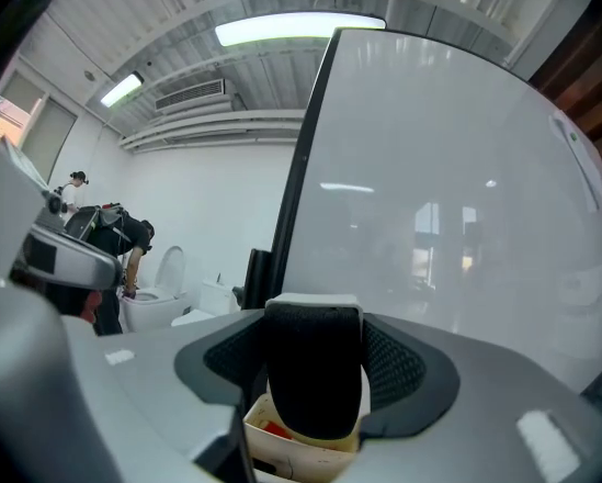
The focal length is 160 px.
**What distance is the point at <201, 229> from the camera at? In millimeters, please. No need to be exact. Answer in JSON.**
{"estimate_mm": 2146}

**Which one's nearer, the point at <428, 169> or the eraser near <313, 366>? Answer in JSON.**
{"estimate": "eraser near <313, 366>"}

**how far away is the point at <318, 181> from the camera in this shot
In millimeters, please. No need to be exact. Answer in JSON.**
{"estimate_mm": 177}

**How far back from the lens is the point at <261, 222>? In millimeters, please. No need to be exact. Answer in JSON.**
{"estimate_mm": 2007}

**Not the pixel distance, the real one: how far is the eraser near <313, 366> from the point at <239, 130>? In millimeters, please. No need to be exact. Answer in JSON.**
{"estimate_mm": 2756}

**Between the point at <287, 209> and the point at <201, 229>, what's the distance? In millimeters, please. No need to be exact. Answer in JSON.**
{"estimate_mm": 2404}

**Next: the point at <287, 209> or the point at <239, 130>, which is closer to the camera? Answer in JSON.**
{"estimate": "point at <287, 209>"}

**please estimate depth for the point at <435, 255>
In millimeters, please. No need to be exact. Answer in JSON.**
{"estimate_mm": 139}

